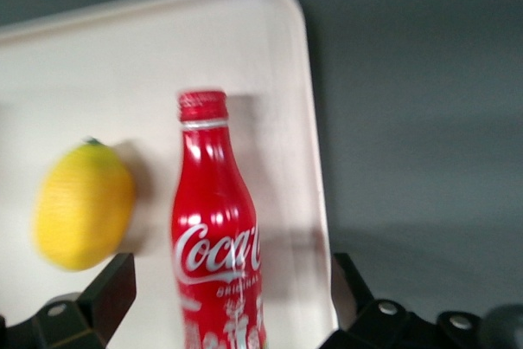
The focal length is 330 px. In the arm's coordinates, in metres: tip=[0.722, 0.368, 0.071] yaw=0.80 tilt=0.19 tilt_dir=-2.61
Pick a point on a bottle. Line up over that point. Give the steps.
Bottle: pixel (214, 226)
Where the gripper would land: (242, 238)
Offset right in the image ≈ -0.013 m
Offset up in the image ≈ 0.008 m
Image right, in the arm's axes = (cos(yaw), sin(yaw)) = (cos(0.80), sin(0.80)) = (0.697, 0.717)
Image up, in the arm's axes = (-sin(yaw), cos(yaw)) = (-0.717, 0.697)
Move = offset right * image right + offset up * image up = -0.013 * (0.697, 0.717) + 0.008 * (-0.717, 0.697) = (-0.015, -0.004) m
Target = tip + move = (0.722, 0.368) + (-0.015, -0.004) = (0.707, 0.364) m
Length of the move = sqrt((-0.015)^2 + (-0.004)^2) = 0.016 m
Lined up to begin with (within 0.02 m)? 0.016 < 0.02, so yes
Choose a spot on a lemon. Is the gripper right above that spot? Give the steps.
Lemon: pixel (86, 201)
Where the gripper would land: (242, 238)
Offset right in the image ≈ -0.100 m
Offset up in the image ≈ 0.016 m
Image right, in the arm's axes = (cos(yaw), sin(yaw)) = (cos(0.80), sin(0.80)) = (0.697, 0.717)
Image up, in the arm's axes = (-sin(yaw), cos(yaw)) = (-0.717, 0.697)
Move = offset right * image right + offset up * image up = -0.100 * (0.697, 0.717) + 0.016 * (-0.717, 0.697) = (-0.081, -0.061) m
Target = tip + move = (0.722, 0.368) + (-0.081, -0.061) = (0.641, 0.307) m
Length of the move = sqrt((-0.081)^2 + (-0.061)^2) = 0.101 m
Lined up (within 0.02 m)? 0.101 >= 0.02, so no
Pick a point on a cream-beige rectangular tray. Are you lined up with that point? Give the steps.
Cream-beige rectangular tray: pixel (101, 71)
Where the gripper would land: (242, 238)
Offset right in the image ≈ -0.124 m
Offset up in the image ≈ 0.105 m
Image right, in the arm's axes = (cos(yaw), sin(yaw)) = (cos(0.80), sin(0.80)) = (0.697, 0.717)
Image up, in the arm's axes = (-sin(yaw), cos(yaw)) = (-0.717, 0.697)
Move = offset right * image right + offset up * image up = -0.124 * (0.697, 0.717) + 0.105 * (-0.717, 0.697) = (-0.162, -0.016) m
Target = tip + move = (0.722, 0.368) + (-0.162, -0.016) = (0.560, 0.352) m
Length of the move = sqrt((-0.162)^2 + (-0.016)^2) = 0.163 m
Lined up (within 0.02 m)? 0.163 >= 0.02, so no
